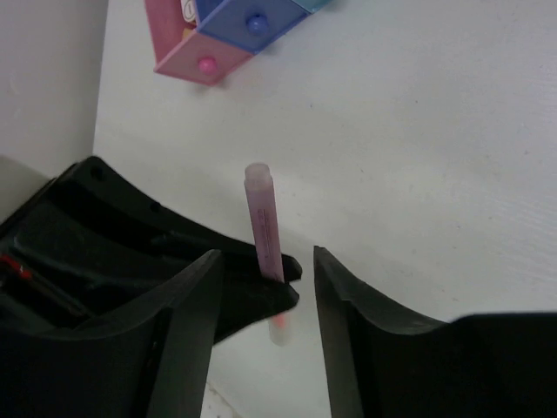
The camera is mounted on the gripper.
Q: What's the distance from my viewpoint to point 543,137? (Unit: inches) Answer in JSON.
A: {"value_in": 8.3}
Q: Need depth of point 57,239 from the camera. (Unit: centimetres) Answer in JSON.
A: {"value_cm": 14.0}
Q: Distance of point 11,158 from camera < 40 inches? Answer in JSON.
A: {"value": true}
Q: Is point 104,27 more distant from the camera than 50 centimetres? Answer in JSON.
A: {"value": true}
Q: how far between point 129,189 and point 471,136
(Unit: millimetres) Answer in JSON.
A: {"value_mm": 223}
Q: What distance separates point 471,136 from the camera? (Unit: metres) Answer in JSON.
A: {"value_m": 0.237}
